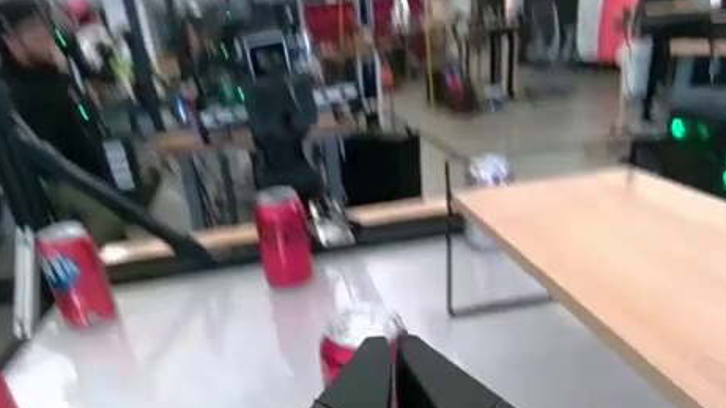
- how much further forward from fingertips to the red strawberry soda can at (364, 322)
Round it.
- approximately 0.23 metres
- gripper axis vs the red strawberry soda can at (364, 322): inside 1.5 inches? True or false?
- false
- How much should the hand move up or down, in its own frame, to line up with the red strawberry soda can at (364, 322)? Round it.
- down 0.10 metres
